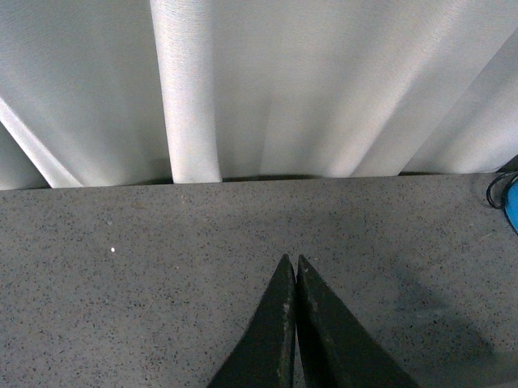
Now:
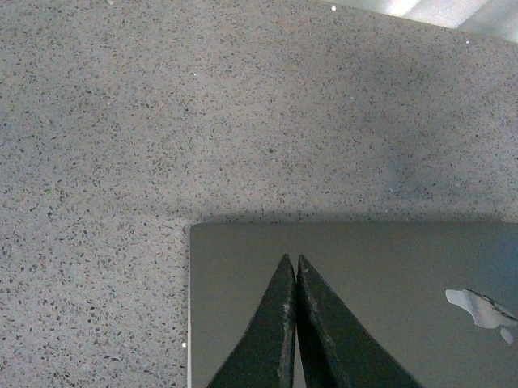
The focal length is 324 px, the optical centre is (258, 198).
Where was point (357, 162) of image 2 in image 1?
hidden
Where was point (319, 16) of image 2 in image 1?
[277, 194]
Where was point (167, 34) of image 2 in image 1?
[154, 239]
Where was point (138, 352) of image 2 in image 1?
out of view
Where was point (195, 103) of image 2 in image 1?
[179, 295]
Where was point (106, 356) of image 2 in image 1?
out of view
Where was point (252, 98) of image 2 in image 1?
[227, 279]
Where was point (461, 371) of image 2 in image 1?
out of view
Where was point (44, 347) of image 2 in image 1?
out of view
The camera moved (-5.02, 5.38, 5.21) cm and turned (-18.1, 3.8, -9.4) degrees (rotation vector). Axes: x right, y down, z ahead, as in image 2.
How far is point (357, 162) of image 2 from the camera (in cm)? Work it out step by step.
Match in image 1: hidden, so can't triangulate
Depth by eye ≈ 27.9 cm
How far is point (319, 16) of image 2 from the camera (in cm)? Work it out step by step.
Match in image 1: (277, 194)
Lens distortion: small
Corrected for the turn = (277, 194) rotated by (18.1, -3.8, 9.4) degrees = (265, 90)
Shift in y = 90 - 16 = 74 px
Pixels from centre = 90 - 198 = -108 px
Depth = (focal length * move down - pixels from centre * move ahead) / shift = (324 * 5.38 - (-108) * 5.21) / 74 = (1743.12 - (-562.68)) / 74 = 2305.8 / 74 = 31.2 cm
